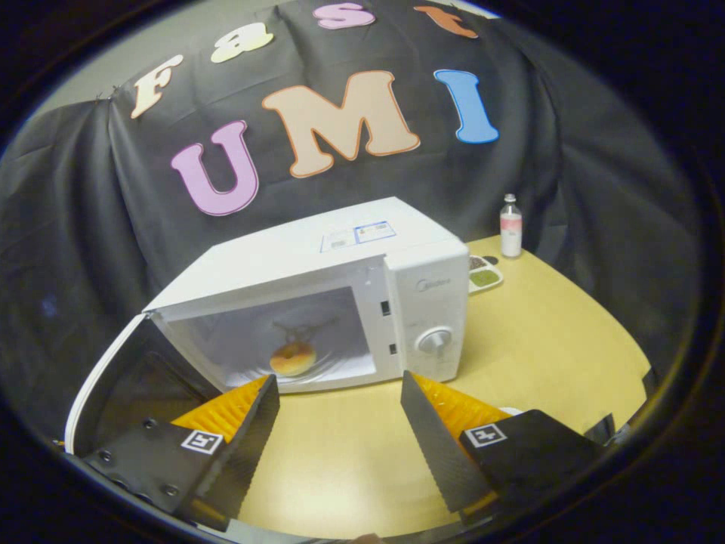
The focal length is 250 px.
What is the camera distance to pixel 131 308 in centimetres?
56.7

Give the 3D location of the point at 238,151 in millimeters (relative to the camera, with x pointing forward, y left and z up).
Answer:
(517, 326, 379)

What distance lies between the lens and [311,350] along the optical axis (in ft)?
1.286

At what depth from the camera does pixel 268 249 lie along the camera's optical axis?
0.339 m

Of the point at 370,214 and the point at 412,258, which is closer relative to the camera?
the point at 412,258

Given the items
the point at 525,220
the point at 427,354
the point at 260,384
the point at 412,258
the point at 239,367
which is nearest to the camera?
the point at 260,384

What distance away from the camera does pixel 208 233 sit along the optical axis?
628 millimetres

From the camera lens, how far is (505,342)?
1.212 ft

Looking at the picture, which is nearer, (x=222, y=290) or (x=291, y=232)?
(x=222, y=290)

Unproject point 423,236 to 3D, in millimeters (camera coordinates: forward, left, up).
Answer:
(259, -68, 44)

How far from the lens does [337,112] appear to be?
50.8 cm

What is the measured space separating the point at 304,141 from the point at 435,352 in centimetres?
61.0

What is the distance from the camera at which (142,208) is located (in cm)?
53.4

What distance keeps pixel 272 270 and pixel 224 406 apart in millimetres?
196

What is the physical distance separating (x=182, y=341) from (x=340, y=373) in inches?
10.17

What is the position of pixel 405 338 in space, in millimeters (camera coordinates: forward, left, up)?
(264, -51, -85)

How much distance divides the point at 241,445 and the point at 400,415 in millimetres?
307

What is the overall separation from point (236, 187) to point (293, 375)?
568 mm

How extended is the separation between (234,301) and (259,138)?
529 mm

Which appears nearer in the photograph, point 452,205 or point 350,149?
point 350,149

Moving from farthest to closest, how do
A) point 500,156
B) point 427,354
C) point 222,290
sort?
point 500,156 → point 427,354 → point 222,290

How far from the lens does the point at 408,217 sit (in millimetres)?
335

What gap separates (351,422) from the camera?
299 millimetres
